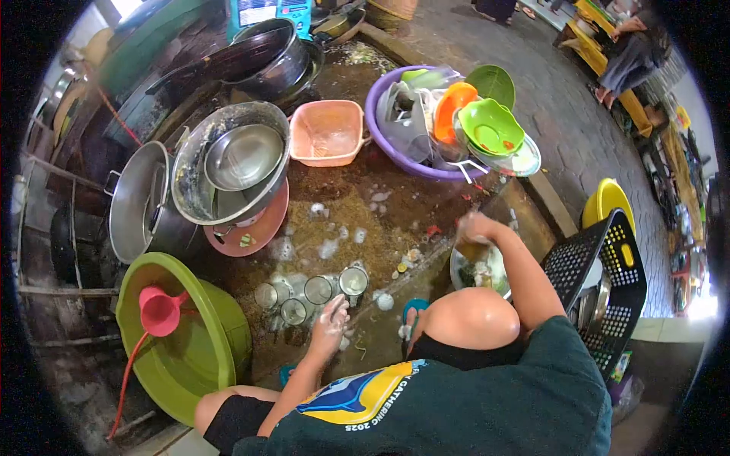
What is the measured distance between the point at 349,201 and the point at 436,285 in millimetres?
370

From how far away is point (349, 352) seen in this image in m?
0.610

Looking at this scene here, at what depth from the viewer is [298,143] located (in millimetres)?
669

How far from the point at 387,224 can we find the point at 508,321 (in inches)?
19.49

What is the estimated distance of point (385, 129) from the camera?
585mm

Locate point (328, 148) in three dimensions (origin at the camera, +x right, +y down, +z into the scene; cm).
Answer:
(-13.3, -27.2, 73.9)

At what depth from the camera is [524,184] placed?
0.697 meters

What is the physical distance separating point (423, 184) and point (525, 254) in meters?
0.444

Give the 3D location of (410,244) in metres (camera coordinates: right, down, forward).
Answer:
(0.126, 0.042, 0.698)

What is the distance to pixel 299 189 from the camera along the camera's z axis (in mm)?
729

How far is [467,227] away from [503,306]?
0.709ft

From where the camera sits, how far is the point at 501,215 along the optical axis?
699mm

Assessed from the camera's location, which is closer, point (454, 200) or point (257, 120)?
point (257, 120)

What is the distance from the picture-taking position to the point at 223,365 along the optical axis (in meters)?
0.364

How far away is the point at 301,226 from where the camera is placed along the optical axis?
0.713 meters

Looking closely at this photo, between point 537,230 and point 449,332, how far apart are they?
2.152ft

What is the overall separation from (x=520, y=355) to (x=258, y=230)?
874 millimetres

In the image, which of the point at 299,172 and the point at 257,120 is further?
the point at 299,172

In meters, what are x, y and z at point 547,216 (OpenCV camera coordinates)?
(0.654, -0.051, 0.669)

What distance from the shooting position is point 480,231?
1.420 ft
